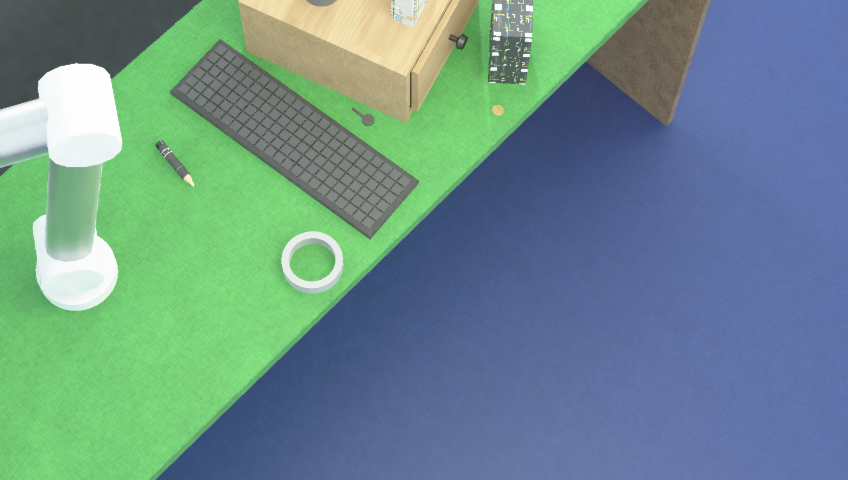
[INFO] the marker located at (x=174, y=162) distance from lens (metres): 2.8
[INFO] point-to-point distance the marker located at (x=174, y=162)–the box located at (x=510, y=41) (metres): 0.6
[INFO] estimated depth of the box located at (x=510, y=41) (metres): 2.8
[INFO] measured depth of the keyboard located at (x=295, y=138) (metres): 2.8
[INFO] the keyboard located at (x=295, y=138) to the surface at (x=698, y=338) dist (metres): 1.2
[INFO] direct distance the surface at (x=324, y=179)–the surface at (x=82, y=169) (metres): 0.6
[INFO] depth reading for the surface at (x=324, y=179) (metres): 2.8
